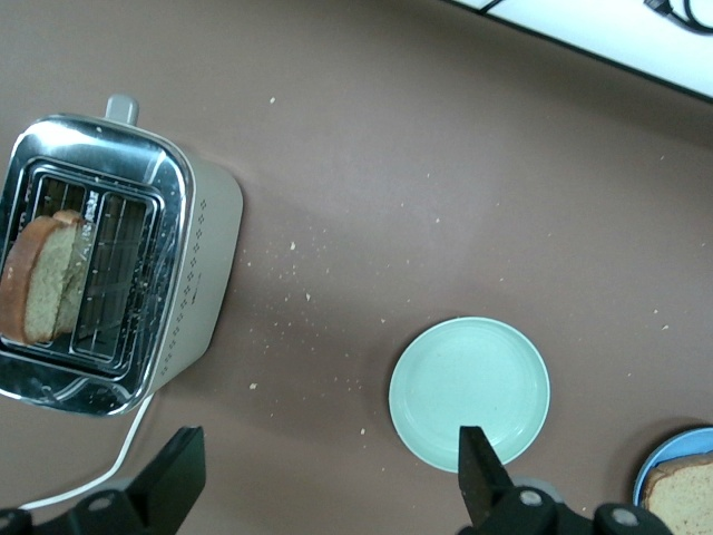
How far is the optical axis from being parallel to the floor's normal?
4°.
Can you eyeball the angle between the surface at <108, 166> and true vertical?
87°.
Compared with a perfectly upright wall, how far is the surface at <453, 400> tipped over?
89°.
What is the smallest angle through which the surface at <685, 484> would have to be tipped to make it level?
3°.
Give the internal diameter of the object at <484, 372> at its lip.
0.19m.
